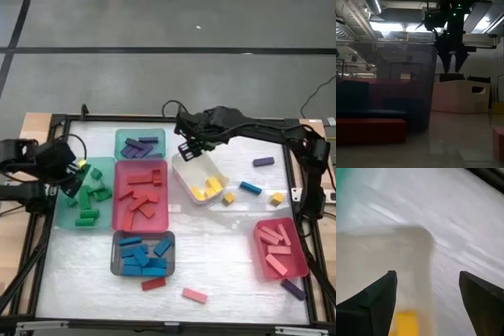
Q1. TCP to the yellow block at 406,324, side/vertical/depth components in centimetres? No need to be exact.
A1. Your fingertips get to the yellow block at 406,324 if you move the hand 2 cm to the left, 14 cm down and 9 cm forward.

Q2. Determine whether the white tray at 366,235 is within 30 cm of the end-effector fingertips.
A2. yes

